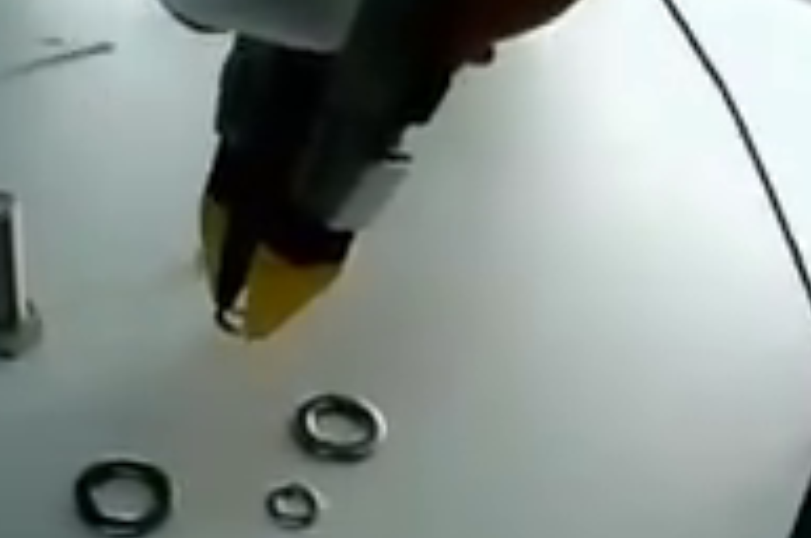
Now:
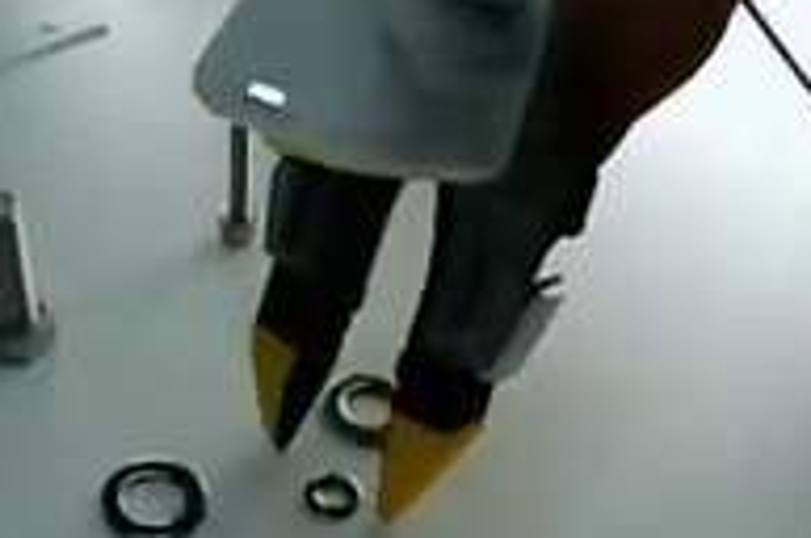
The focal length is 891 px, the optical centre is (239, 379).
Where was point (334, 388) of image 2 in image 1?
[302, 404]
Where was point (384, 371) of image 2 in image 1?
[344, 389]
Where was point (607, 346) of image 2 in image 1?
[570, 386]
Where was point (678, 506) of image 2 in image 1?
out of view
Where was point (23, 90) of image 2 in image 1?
[26, 97]
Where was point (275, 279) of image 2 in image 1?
moved
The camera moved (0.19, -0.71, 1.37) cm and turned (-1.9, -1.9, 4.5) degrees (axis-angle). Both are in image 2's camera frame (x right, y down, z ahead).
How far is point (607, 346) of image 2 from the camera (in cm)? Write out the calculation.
In image 1: (570, 386)
Lens distortion: too large to triangulate
Depth by eye ≈ 36.0 cm
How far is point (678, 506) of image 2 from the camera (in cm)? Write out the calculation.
In image 1: out of view, so can't triangulate
Depth by eye ≈ 29.2 cm
